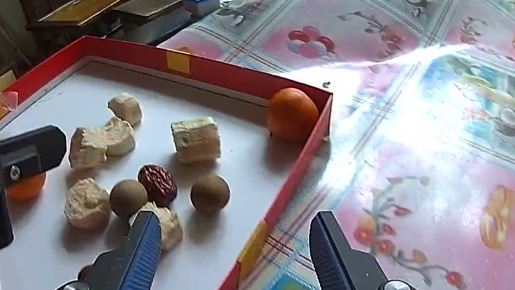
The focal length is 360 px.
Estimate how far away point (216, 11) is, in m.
0.384
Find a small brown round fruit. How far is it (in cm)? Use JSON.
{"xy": [212, 191], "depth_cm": 19.7}
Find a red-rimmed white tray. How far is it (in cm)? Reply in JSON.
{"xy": [69, 88], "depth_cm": 32.1}
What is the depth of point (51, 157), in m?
0.139
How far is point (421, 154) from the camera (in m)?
0.224
